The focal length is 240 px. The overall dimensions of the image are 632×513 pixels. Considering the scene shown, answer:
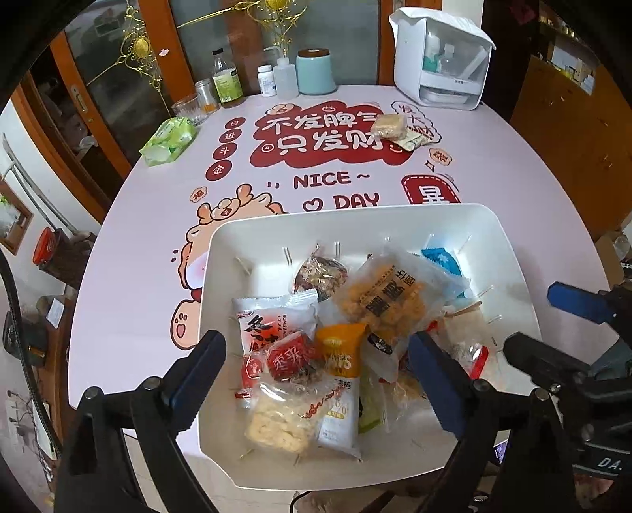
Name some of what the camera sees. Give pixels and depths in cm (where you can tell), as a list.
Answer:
- white dispenser box (442,59)
- white tray (253,237): 25.1 cm
- blue canister (315,71): 48.4 cm
- green tissue pack (168,140): 44.1 cm
- red jujube packet (290,357): 17.6 cm

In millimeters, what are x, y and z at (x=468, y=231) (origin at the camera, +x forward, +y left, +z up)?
(253, -189, 44)

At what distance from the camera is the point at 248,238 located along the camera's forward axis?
250mm

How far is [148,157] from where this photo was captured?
0.440 meters

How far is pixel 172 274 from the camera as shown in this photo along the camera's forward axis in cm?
30.9

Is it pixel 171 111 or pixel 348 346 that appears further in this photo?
pixel 171 111

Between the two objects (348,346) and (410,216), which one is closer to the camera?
(348,346)

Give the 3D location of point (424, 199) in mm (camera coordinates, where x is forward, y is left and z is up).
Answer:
(339, -171, 105)

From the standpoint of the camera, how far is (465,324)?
0.206 m

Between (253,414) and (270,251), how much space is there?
174 millimetres

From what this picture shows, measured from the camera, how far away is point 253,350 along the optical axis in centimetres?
21.3

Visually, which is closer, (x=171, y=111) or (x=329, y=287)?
(x=329, y=287)

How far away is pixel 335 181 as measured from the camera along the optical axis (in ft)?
1.202

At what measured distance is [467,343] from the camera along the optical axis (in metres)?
0.197

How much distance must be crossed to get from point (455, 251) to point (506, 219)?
0.156 meters

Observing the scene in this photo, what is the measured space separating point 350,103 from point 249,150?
301 mm

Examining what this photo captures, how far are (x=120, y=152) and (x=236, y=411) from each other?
3.571ft

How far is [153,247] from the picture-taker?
337mm
